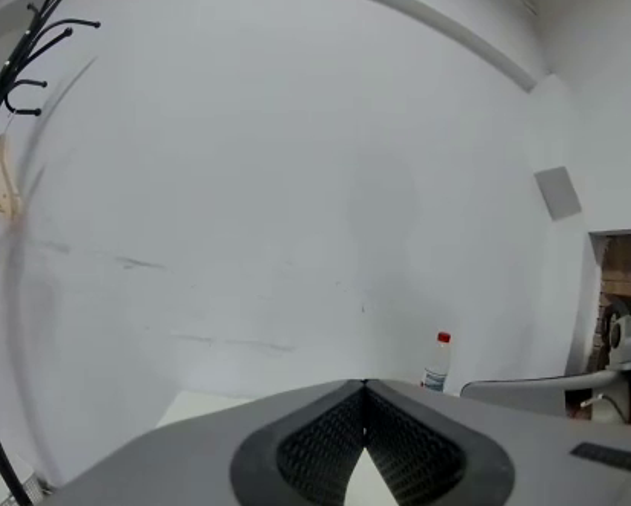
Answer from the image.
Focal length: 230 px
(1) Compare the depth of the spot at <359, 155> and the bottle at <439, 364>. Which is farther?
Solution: The spot at <359, 155>.
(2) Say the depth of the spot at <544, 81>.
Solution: Approx. 0.629 meters.
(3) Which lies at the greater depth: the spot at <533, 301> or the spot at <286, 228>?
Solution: The spot at <533, 301>.
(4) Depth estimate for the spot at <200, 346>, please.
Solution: Approx. 0.546 meters.
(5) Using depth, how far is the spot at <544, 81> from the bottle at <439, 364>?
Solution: Approx. 1.398 meters.
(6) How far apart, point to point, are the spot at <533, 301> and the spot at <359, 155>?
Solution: Approx. 0.915 meters.
